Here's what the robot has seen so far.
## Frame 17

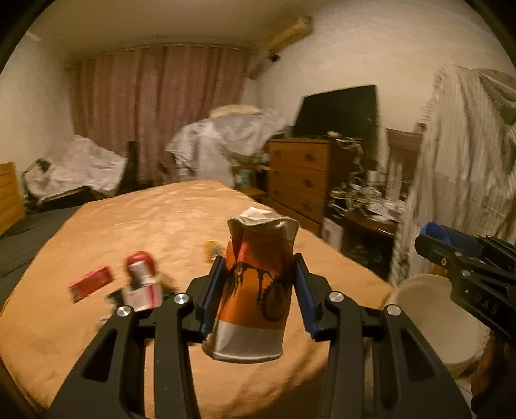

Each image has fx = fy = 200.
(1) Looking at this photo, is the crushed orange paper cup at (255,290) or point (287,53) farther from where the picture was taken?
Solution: point (287,53)
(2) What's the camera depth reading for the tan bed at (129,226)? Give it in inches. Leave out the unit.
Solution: 27.5
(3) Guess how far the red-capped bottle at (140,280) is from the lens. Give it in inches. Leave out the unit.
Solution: 13.3
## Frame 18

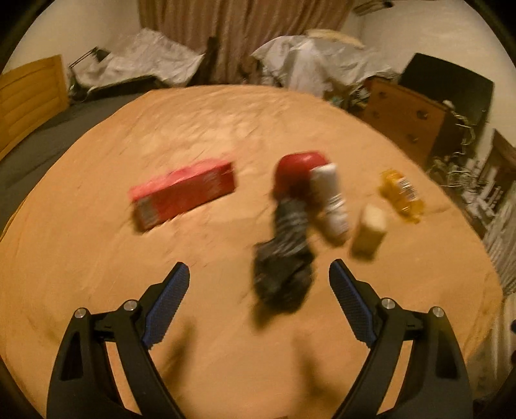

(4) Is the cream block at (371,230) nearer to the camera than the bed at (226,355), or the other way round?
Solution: bed
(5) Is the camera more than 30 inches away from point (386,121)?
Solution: Yep.
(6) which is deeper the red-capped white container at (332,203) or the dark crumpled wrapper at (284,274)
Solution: red-capped white container
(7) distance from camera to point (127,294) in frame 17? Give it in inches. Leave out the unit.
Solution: 11.2
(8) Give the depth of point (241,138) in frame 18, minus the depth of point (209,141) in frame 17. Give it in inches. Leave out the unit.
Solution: -58.6
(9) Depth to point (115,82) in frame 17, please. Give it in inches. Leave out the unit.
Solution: 62.0
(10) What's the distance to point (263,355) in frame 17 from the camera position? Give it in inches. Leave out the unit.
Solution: 3.3
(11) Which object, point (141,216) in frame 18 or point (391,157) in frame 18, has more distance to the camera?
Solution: point (391,157) in frame 18
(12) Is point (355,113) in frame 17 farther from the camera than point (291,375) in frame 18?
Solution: Yep.
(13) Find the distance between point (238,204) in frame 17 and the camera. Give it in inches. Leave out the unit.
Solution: 35.3
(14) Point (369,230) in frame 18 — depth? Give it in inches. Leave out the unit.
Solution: 7.6
